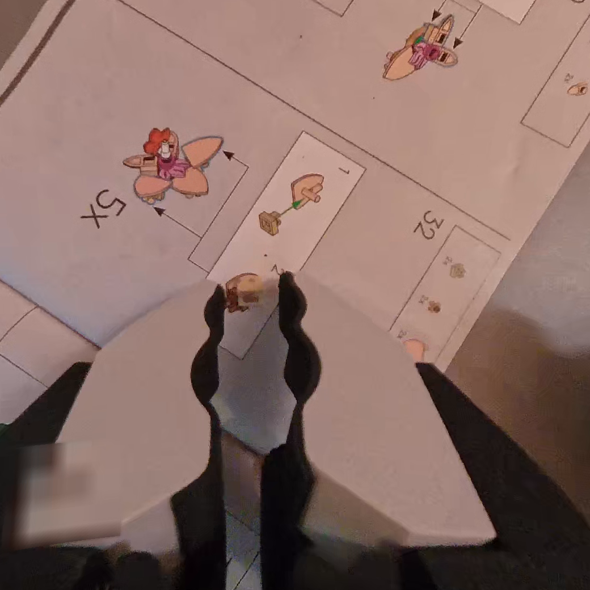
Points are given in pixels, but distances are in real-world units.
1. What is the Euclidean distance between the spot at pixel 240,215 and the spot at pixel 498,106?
Around 9.2 cm.
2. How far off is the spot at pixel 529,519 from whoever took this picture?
Depth: 6.6 cm.
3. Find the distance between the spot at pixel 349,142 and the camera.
The spot at pixel 349,142 sits about 15.6 cm away.
